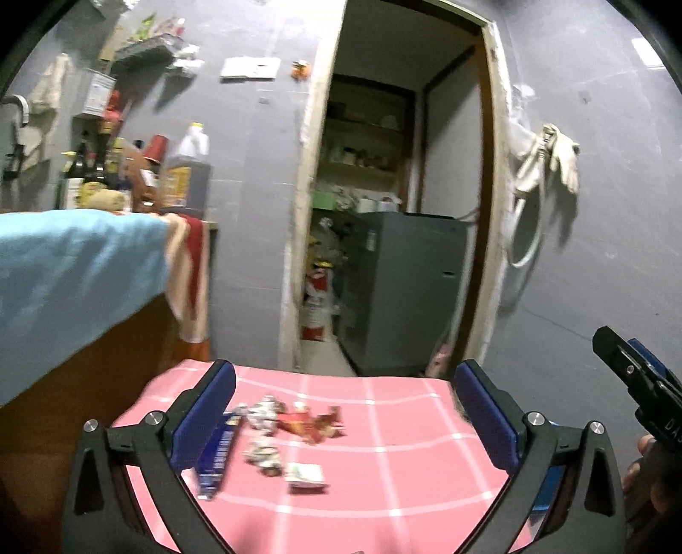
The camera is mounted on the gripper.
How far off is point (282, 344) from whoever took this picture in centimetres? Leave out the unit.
77.5
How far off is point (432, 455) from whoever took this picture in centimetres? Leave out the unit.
26.2
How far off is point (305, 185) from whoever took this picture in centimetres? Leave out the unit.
68.7
